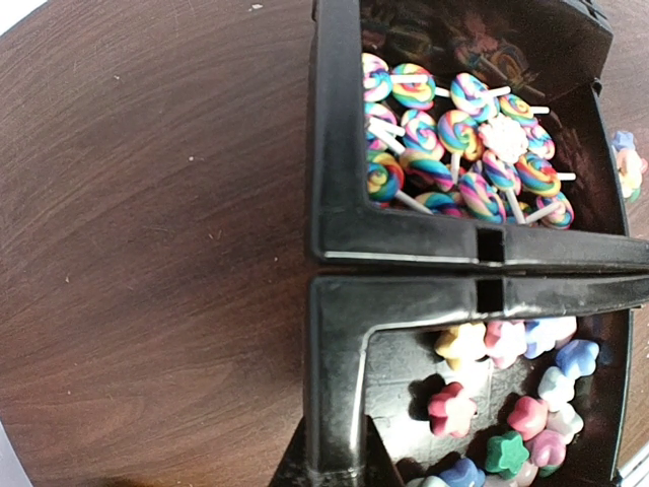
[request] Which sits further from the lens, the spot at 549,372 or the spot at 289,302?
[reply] the spot at 289,302
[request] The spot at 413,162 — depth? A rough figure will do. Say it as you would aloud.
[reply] fourteen centimetres
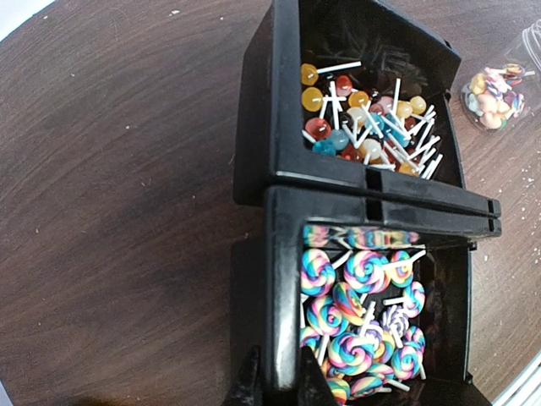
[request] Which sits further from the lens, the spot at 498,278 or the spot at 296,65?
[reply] the spot at 498,278
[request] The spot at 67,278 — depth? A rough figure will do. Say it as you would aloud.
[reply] nineteen centimetres
